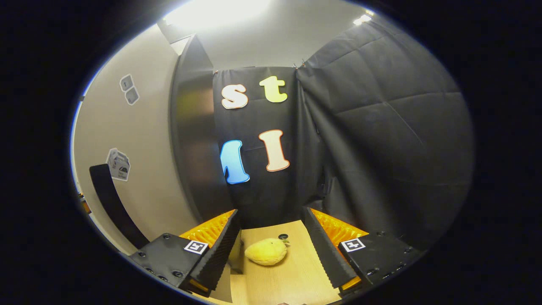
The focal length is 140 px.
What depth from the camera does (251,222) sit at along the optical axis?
2.870 ft

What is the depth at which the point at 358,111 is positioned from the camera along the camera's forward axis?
507 millimetres

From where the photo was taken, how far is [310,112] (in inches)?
36.69

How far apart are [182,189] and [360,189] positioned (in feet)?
2.43

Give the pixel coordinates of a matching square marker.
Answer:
(352,244)

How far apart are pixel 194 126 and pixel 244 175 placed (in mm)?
545

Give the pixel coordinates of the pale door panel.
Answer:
(139, 140)

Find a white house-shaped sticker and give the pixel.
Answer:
(118, 164)

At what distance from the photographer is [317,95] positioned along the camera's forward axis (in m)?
0.78

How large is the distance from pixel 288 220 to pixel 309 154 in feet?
1.99

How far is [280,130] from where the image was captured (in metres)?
0.94

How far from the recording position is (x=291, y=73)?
97.9 centimetres

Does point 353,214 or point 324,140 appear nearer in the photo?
point 353,214

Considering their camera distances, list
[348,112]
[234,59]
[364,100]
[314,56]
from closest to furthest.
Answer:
[364,100]
[348,112]
[314,56]
[234,59]

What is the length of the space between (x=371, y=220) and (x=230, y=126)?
41.46 inches

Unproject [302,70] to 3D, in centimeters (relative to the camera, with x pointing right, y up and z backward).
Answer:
(25.4, 80.4, -90.1)

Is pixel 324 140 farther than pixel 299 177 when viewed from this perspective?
No

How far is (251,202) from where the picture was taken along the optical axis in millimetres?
880

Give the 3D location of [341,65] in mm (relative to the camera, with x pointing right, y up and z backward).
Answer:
(381, 558, -511)

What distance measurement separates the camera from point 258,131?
0.90 meters
